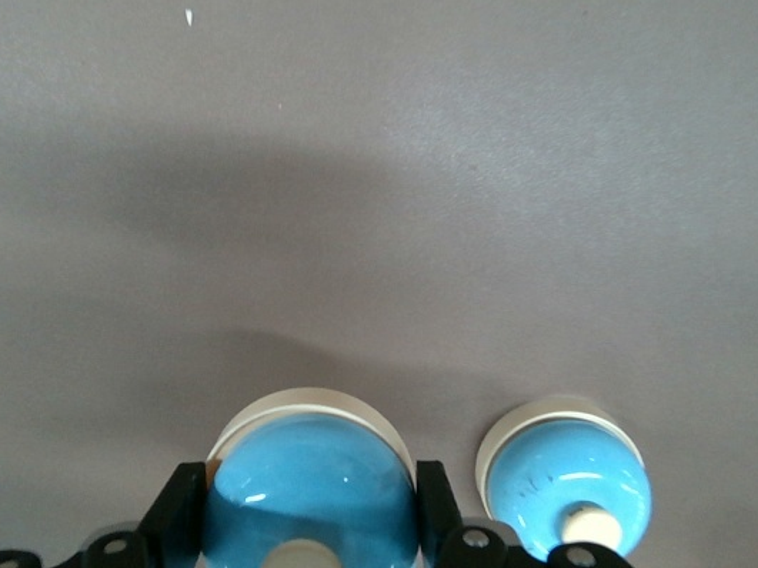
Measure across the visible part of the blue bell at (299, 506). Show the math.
True size ≈ 5.3 cm
Edge pixels: (206, 506), (416, 506)
Apparent size = 416 − 206 = 210 px
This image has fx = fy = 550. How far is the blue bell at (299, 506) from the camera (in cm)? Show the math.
Distance = focal length × true size ÷ apparent size = 550 × 5.3 ÷ 210 = 13.9 cm
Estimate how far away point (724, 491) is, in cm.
22.3
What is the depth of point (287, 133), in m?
0.21
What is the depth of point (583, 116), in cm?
19.8
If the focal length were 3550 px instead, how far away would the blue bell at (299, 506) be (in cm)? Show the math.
Distance = focal length × true size ÷ apparent size = 3550 × 5.3 ÷ 210 = 89.6 cm
